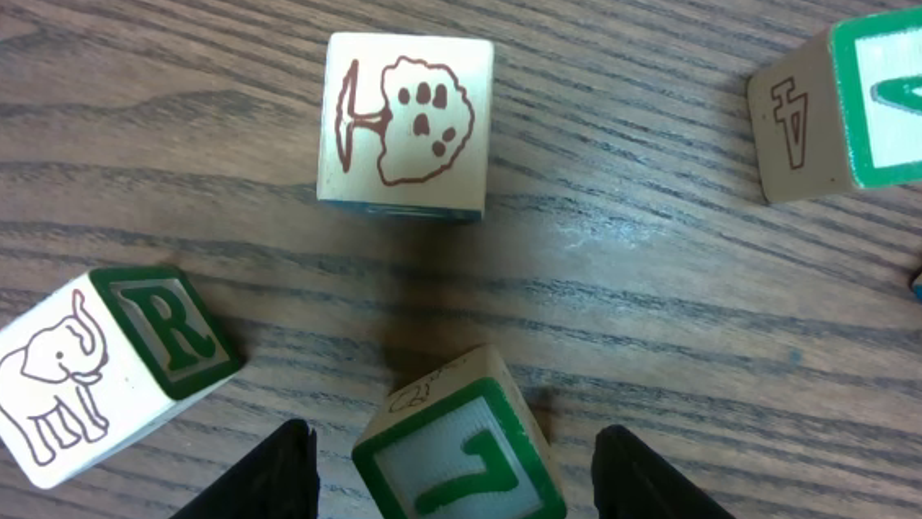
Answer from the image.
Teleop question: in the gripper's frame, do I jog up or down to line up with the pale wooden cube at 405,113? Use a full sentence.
In the tool frame, pointing straight at the pale wooden cube at 405,113 requires the gripper to move up.
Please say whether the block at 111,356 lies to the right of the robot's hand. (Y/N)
N
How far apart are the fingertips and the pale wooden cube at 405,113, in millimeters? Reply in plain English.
Straight-line range from the fingertips to the pale wooden cube at 405,113: 61mm.
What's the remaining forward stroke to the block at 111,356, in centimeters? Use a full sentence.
Looking down the gripper's axis, the fingertips are behind the block at 111,356 by 0.6cm.
